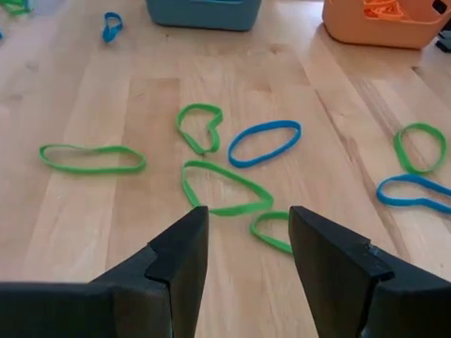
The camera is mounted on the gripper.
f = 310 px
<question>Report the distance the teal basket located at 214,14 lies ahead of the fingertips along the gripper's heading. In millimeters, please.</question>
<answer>313 millimeters.</answer>
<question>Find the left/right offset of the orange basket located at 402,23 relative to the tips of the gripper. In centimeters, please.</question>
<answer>20.7 centimeters right.</answer>
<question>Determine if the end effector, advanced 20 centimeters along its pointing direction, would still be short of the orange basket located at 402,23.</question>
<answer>Yes.</answer>
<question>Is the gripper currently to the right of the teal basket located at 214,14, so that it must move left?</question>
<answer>Yes.</answer>
